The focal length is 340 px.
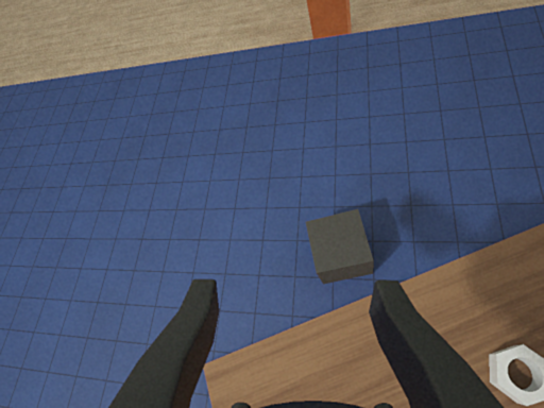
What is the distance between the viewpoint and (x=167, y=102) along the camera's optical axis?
449mm

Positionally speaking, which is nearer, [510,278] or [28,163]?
[510,278]

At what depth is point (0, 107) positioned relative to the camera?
0.54 m

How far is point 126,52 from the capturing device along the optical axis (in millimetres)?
2032

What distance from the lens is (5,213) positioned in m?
0.44

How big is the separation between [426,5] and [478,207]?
167.5 cm

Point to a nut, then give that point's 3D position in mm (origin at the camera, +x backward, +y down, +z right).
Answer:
[503,380], at (-226, 118, 154)

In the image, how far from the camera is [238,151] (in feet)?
1.27

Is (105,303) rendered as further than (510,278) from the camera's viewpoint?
Yes

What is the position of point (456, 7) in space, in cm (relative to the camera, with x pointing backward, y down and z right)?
(-153.1, -88.4, 83.2)

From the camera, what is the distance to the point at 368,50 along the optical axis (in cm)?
39.8

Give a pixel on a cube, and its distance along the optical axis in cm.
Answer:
[339, 247], 26.7 cm

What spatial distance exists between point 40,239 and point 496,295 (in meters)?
0.47

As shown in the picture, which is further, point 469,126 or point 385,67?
point 385,67

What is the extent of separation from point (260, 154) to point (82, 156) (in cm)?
24.9

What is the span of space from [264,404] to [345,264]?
132mm

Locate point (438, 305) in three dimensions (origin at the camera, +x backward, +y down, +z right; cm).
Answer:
(-26.9, 8.1, 13.2)

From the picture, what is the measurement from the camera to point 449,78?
0.35 metres

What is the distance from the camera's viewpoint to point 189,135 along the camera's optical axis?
0.41m
